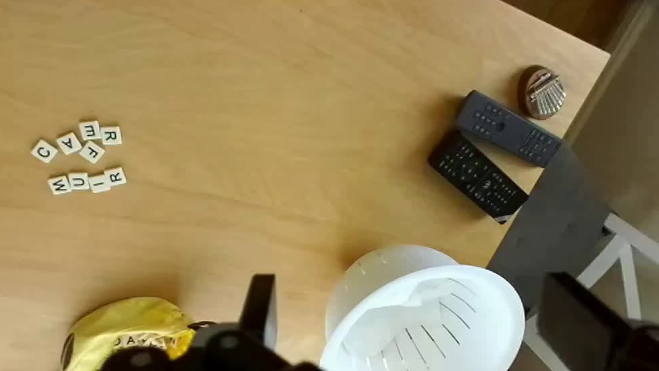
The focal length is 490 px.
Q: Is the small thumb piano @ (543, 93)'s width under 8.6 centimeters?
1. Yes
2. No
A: 1.
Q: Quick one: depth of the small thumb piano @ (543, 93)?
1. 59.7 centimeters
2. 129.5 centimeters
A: 1.
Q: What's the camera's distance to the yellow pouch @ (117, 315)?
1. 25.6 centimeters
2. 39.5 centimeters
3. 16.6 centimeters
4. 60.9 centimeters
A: 4.
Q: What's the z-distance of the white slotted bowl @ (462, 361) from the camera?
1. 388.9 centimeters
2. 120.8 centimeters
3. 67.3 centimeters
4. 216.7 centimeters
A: 3.
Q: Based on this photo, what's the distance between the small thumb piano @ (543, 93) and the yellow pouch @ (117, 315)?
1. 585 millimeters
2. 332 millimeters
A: 1.
